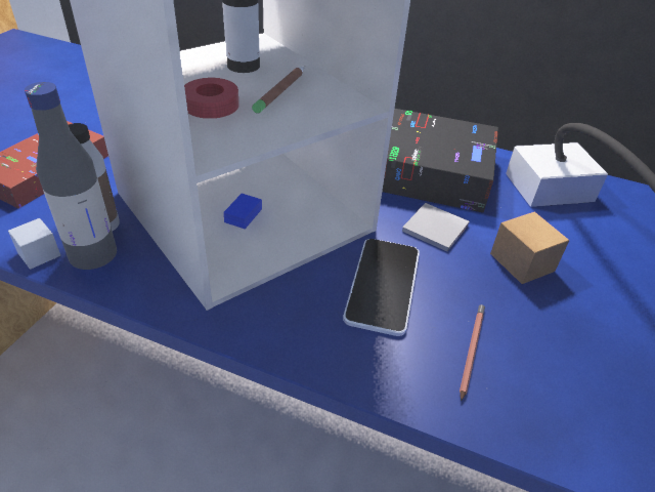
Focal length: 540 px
estimated depth of the pencil at (472, 352): 616 millimetres.
the block at (243, 210) depth from viewpoint: 753 millimetres.
more distant: the surface at (301, 327) or the box at (440, 160): The box at (440, 160).
the surface at (47, 221) range from camera: 754 millimetres.
